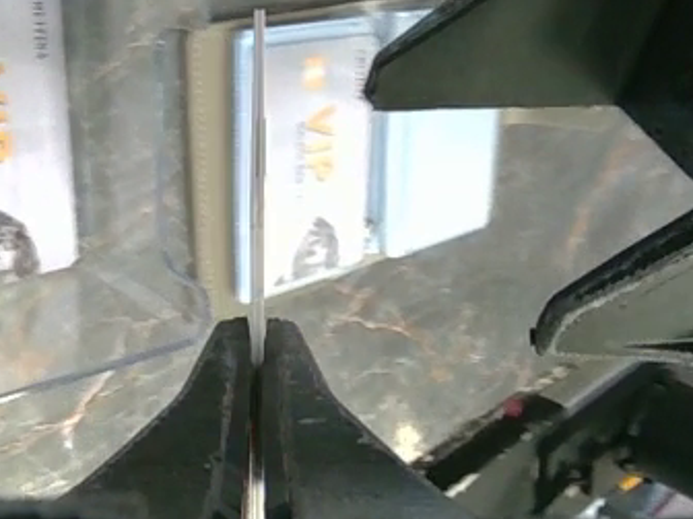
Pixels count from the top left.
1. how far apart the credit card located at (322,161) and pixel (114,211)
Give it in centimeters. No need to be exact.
8 cm
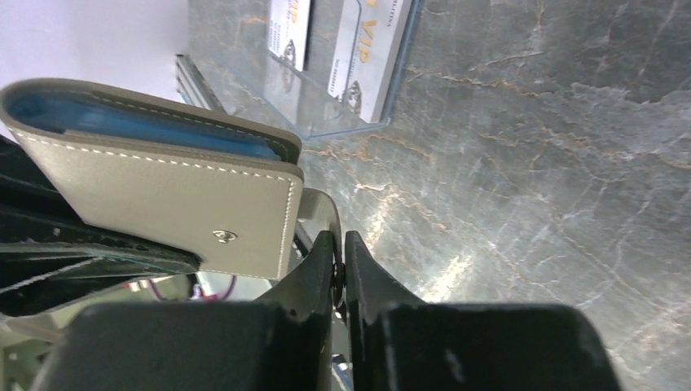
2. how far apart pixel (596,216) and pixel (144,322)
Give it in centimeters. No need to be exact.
17 cm
